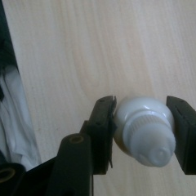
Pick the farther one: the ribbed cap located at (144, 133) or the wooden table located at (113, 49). wooden table
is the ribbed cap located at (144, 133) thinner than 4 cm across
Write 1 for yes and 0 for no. 1
